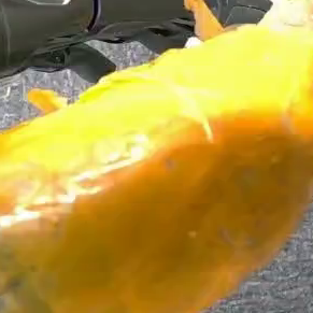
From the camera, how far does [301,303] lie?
1.978ft

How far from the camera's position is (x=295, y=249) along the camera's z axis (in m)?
0.62

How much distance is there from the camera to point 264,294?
62.3 cm

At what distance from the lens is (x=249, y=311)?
62.5cm

